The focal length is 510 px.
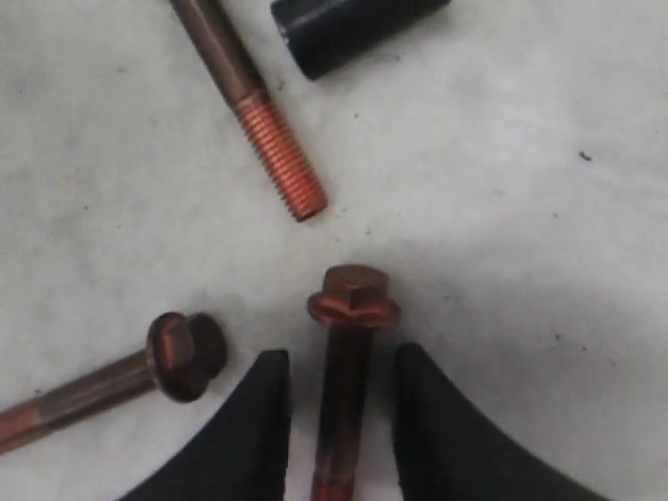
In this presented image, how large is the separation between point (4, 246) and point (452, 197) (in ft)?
0.36

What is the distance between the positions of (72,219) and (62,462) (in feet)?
0.20

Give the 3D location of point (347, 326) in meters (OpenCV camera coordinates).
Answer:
(0.002, 0.020, 0.107)

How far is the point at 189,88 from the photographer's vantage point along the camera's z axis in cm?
11.8

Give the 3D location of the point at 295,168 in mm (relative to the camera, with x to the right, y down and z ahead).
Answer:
(-9, -14, 111)

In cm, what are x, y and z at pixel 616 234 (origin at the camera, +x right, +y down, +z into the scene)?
(6.0, 0.1, 11.2)

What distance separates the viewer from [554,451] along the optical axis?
0.386 feet

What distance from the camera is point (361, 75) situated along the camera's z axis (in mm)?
114

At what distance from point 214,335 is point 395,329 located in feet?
0.14

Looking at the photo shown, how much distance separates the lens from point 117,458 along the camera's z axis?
12.9 cm

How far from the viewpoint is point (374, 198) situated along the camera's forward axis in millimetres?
116

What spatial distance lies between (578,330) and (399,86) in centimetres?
6.7

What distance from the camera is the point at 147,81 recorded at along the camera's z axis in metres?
0.12

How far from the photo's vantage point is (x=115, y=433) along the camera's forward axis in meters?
0.13

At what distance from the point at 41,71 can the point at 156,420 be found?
8.8 cm

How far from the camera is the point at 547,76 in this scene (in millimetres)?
110

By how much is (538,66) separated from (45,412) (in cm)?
13.6

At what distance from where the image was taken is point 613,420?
116 millimetres
